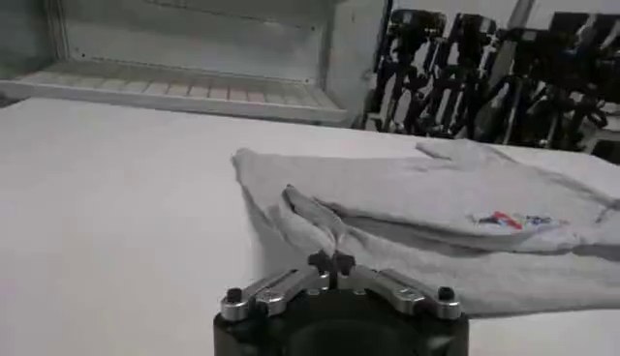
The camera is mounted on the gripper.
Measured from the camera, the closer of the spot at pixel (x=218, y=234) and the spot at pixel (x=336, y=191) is the spot at pixel (x=218, y=234).
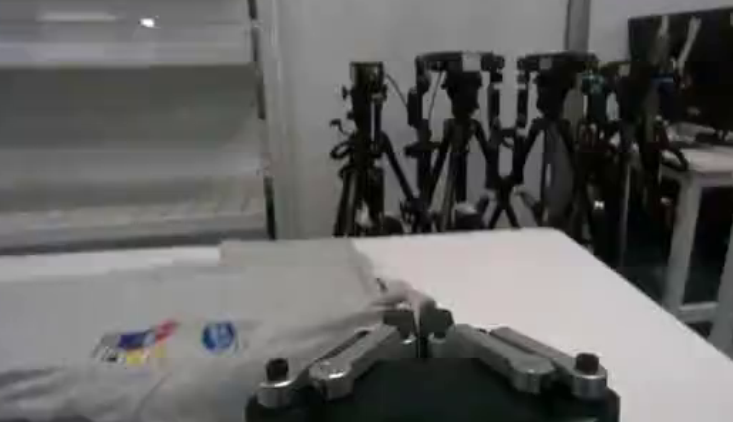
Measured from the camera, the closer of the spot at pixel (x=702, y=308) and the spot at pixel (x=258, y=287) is the spot at pixel (x=258, y=287).
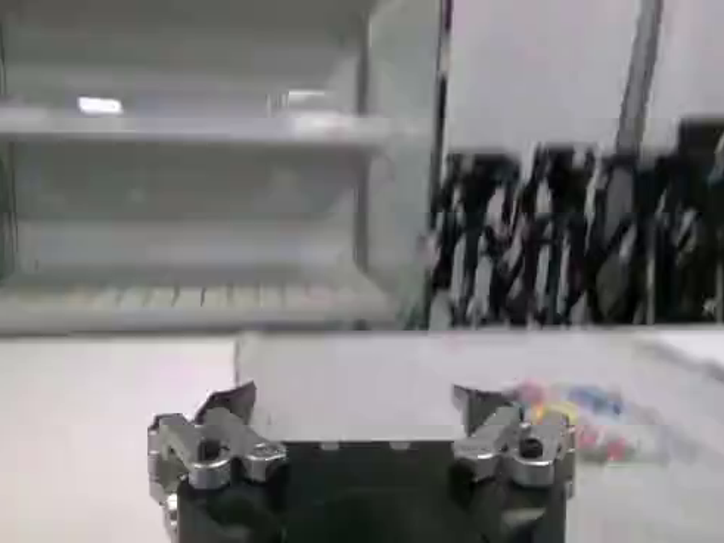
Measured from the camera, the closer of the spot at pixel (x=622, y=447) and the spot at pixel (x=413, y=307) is the spot at pixel (x=622, y=447).
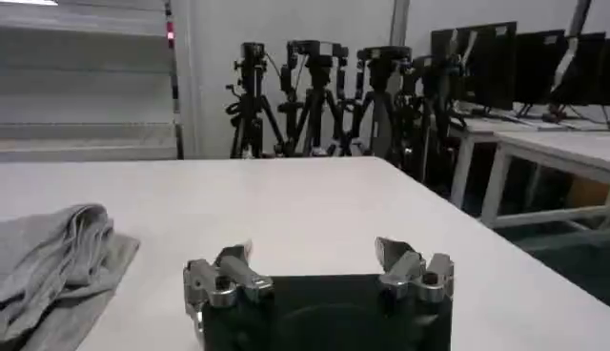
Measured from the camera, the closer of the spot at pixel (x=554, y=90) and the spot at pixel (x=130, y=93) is the spot at pixel (x=130, y=93).
